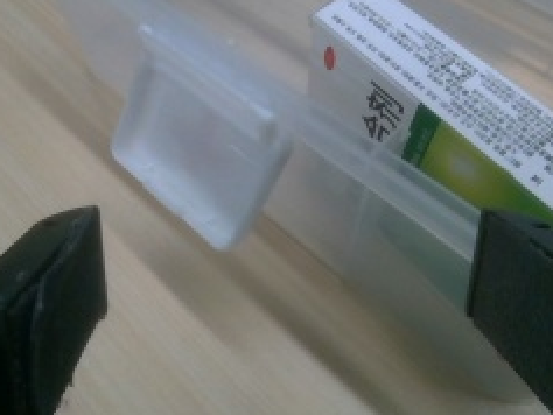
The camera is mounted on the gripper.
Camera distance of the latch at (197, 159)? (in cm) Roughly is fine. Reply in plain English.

The distance between the lens and the latch at (197, 159) is 18 centimetres.

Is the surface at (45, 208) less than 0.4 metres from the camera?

yep

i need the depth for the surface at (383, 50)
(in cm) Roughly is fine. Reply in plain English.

The camera sees the surface at (383, 50) at a depth of 16 centimetres.

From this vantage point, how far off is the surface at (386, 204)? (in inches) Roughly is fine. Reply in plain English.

Measured from the camera, the surface at (386, 204) is 6 inches away.

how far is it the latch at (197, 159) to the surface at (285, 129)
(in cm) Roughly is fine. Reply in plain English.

The distance of the latch at (197, 159) from the surface at (285, 129) is about 4 centimetres.

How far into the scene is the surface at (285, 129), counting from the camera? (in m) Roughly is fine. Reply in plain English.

The surface at (285, 129) sits 0.15 metres from the camera.

